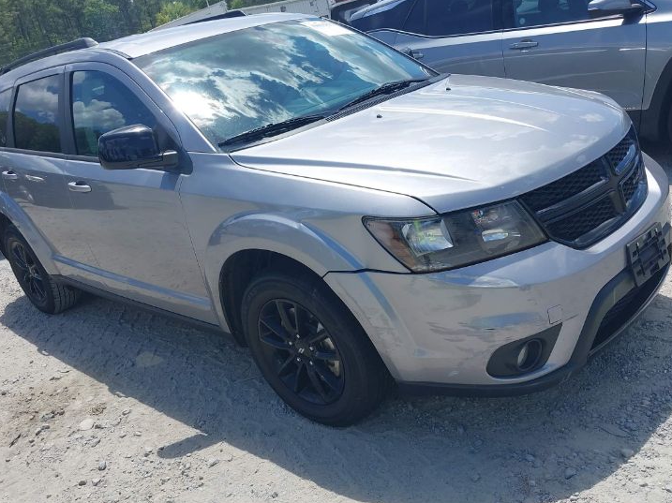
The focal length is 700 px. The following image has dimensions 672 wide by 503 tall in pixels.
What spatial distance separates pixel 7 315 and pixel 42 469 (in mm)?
2791

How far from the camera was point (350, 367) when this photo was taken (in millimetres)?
3006

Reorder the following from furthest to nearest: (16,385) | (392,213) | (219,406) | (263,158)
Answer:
(16,385)
(219,406)
(263,158)
(392,213)

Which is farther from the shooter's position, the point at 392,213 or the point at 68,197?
the point at 68,197

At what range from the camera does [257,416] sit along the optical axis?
3612 millimetres

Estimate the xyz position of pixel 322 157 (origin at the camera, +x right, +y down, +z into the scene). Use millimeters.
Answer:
(-57, -405, 3054)

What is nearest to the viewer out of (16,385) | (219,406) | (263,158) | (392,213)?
(392,213)

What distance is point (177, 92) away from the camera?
3.61 m

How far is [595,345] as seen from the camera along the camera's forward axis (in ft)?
9.68

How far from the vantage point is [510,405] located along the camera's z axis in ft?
10.8

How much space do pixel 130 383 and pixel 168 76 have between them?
1.86m

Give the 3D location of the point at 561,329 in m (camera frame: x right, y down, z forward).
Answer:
(0.87, 0.30, 2.72)

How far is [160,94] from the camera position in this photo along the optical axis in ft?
11.8

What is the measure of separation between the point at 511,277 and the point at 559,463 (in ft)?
2.73

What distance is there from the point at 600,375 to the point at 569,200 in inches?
39.0

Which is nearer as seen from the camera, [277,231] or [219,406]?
[277,231]

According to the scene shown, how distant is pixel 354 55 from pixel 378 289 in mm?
1981

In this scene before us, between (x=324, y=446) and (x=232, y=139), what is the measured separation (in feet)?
4.99

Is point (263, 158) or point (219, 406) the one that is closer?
point (263, 158)

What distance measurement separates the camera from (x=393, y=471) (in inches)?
118

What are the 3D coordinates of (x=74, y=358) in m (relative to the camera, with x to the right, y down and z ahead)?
(-1.80, 0.73, 4.82)

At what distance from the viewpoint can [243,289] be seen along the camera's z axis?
3.48 meters

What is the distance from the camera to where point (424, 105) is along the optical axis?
357cm
